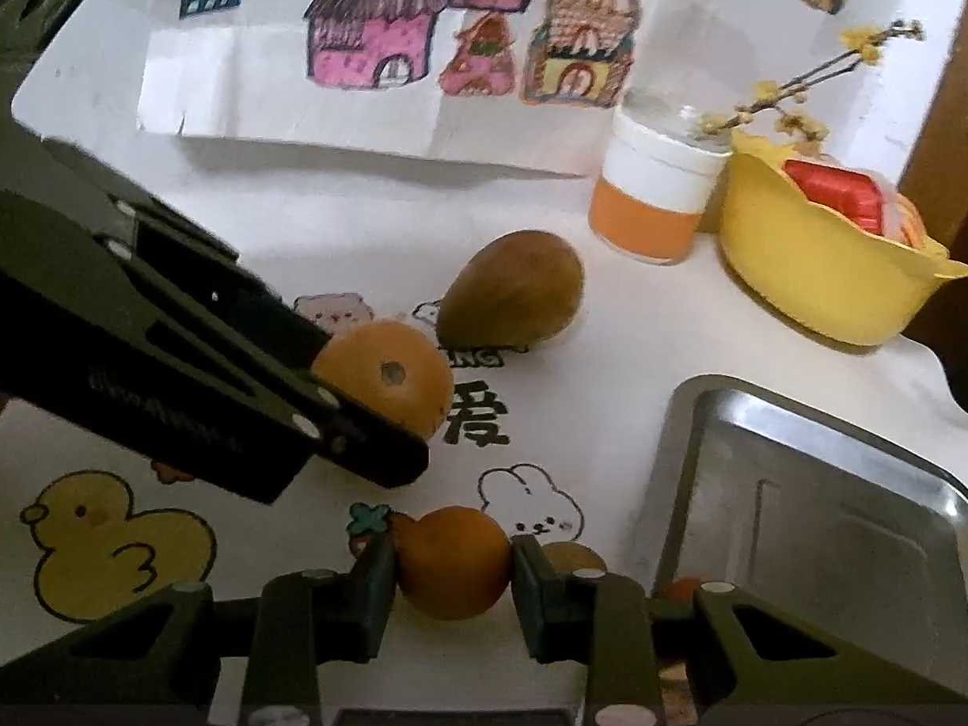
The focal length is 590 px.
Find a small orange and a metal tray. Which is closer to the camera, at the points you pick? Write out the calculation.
Small orange: pixel (382, 364), depth: about 18.1 cm
Metal tray: pixel (769, 496), depth: about 23.8 cm
Depths: 18.1 < 23.8
Closer to the camera: small orange
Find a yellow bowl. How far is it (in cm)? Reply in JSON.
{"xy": [852, 285], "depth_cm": 31.1}
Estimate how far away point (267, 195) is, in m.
0.346
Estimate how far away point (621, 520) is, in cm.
21.6
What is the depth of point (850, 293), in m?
0.316
